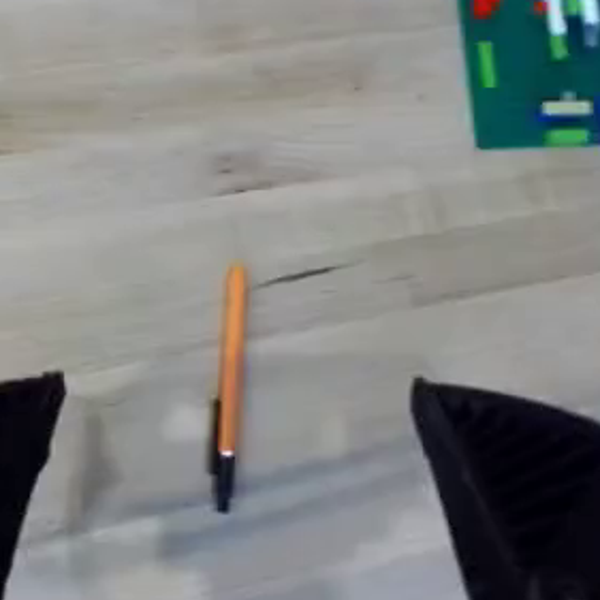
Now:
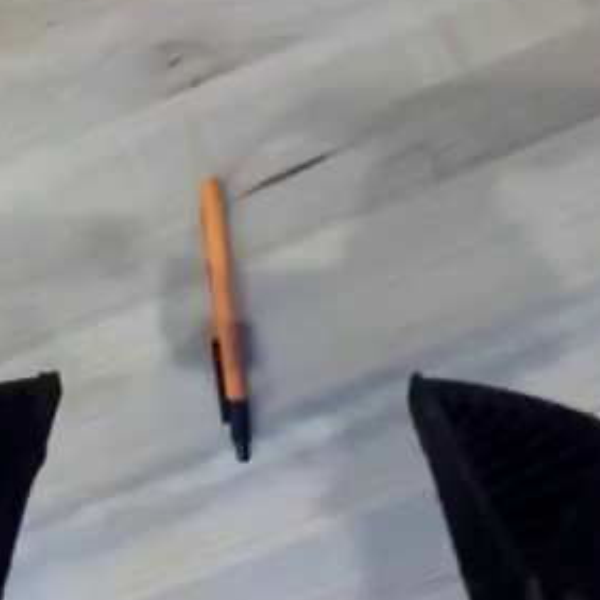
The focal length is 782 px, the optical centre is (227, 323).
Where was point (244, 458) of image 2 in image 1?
[223, 509]
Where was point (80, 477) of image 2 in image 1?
[61, 509]
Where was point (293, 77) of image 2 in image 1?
[315, 204]
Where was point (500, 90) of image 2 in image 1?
[466, 249]
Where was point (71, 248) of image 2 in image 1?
[109, 298]
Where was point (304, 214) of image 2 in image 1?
[308, 310]
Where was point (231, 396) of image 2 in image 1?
[223, 450]
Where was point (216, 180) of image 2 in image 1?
[242, 268]
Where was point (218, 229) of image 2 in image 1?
[239, 306]
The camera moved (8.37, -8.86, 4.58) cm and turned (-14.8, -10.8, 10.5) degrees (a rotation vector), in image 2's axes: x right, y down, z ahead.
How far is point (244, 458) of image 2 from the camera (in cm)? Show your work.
In image 1: (223, 509)
Lens distortion: small
With the camera's turn undone = (223, 509) rotated by (14.8, 10.8, -10.5) degrees = (386, 290)
Disparity in y = 290 - 458 = -168 px
Pixels from centre = 290 - 323 = -33 px
Depth = (focal length * move down - pixels from centre * move ahead) / disparity = (782 * (-8.86) - (-33) * 4.58) / (-168) = (-6928.52 - (-151.14)) / (-168) = -6777.38 / (-168) = 40.3 cm
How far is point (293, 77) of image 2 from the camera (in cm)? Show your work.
In image 1: (315, 204)
Lens distortion: small
With the camera's turn undone = (315, 204) rotated by (14.8, 10.8, -10.5) degrees = (437, -56)
Disparity in x = 437 - 293 = 144 px
Pixels from centre = 437 - 227 = 210 px
Depth = (focal length * move right - pixels from centre * move ahead) / disparity = (782 * 8.37 - 210 * 4.58) / 144 = (6545.34 - 961.8) / 144 = 5583.54 / 144 = 38.8 cm
